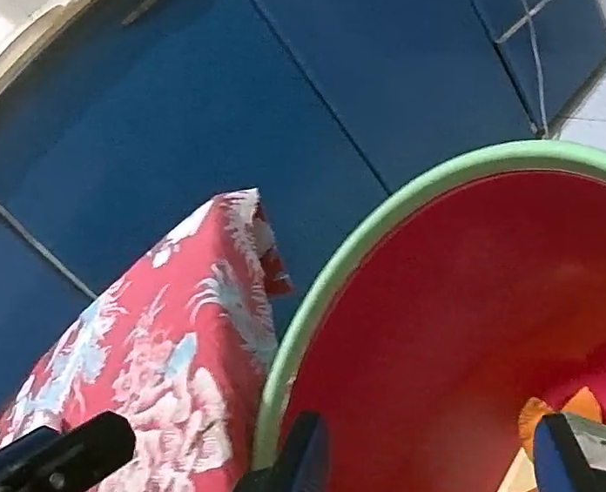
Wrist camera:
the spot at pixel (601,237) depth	24 centimeters
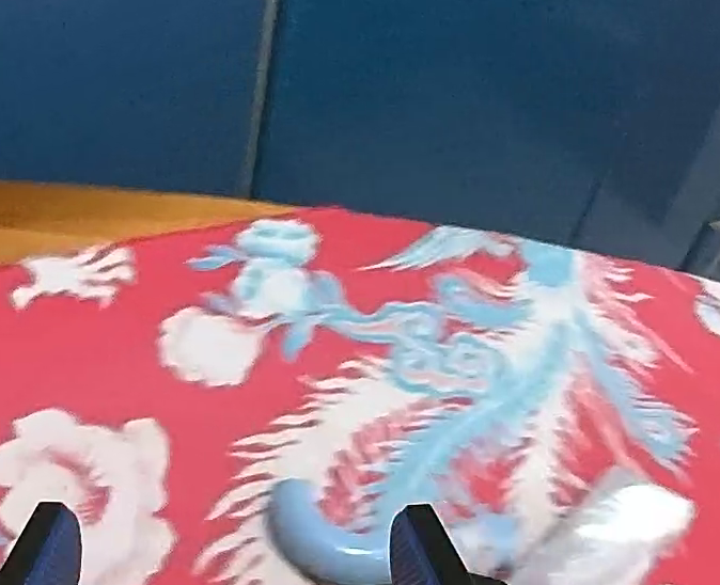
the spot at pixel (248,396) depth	22 centimeters
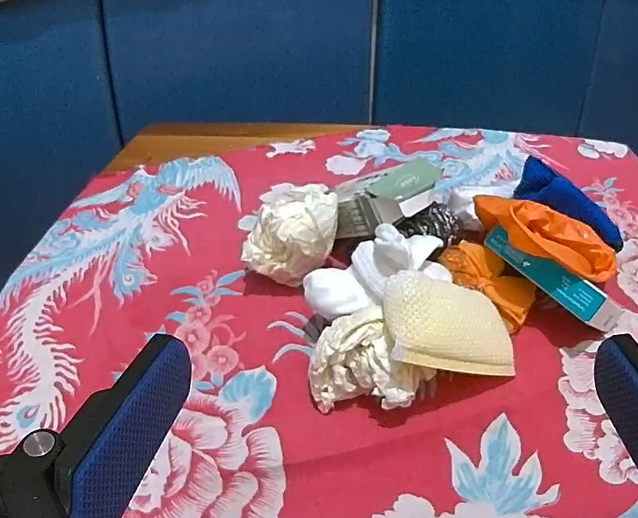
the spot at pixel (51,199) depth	64 centimeters
